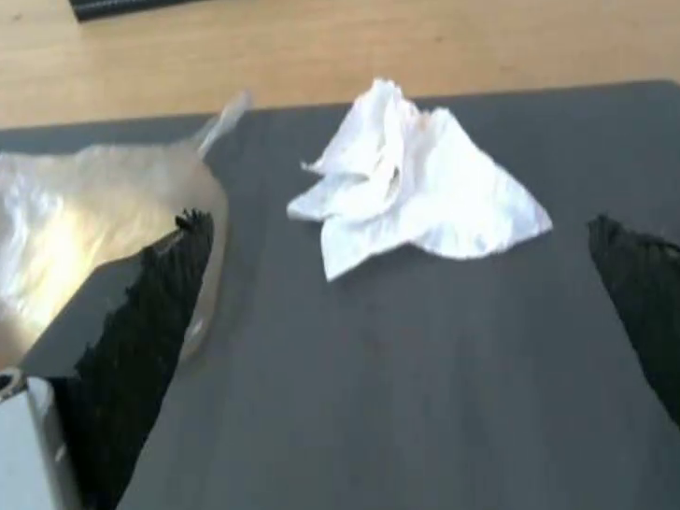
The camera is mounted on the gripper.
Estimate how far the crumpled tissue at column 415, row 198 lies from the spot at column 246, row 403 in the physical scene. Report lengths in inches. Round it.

4 inches.

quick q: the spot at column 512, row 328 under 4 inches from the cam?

Nope.

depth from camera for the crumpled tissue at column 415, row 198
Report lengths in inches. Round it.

9 inches.

